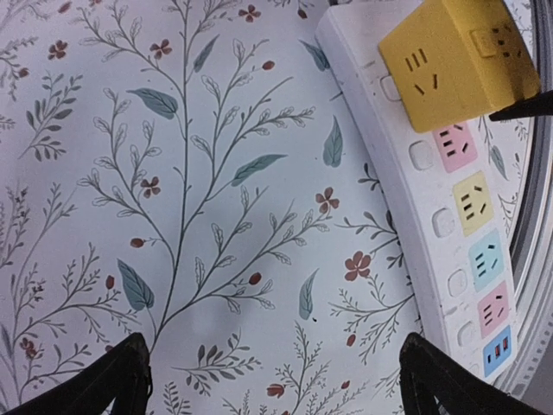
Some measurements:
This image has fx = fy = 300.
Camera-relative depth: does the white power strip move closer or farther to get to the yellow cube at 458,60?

closer

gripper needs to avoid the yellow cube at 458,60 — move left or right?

left

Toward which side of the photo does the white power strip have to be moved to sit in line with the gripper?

left

